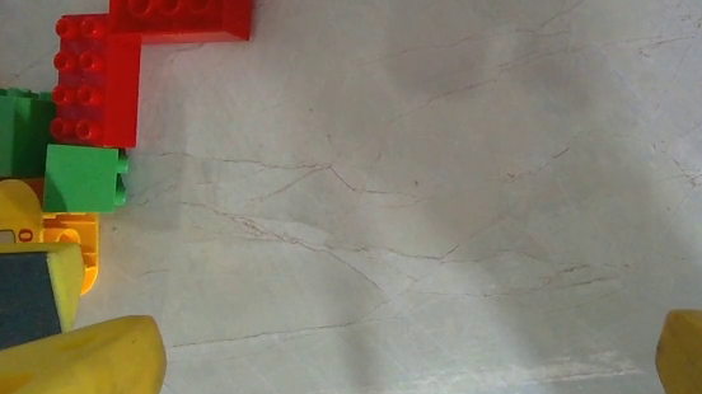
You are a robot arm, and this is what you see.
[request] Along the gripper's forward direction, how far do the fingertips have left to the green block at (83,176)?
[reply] Approx. 13.6 centimeters.
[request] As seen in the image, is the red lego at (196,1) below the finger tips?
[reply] No.
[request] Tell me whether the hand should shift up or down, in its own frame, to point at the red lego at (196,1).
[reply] Up.
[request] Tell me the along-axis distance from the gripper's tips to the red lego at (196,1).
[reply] Approx. 15.8 centimeters.
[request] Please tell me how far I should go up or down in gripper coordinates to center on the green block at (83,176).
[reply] 4.0 centimeters down.
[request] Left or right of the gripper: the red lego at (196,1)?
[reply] Left.
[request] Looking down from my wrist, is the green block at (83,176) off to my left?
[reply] Yes.
